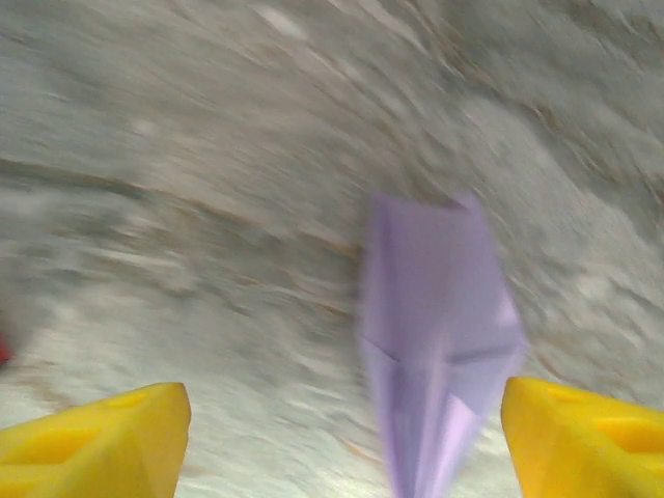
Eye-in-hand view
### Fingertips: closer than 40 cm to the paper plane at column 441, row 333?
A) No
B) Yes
B) Yes

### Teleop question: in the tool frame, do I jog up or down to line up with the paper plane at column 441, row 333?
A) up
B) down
B) down

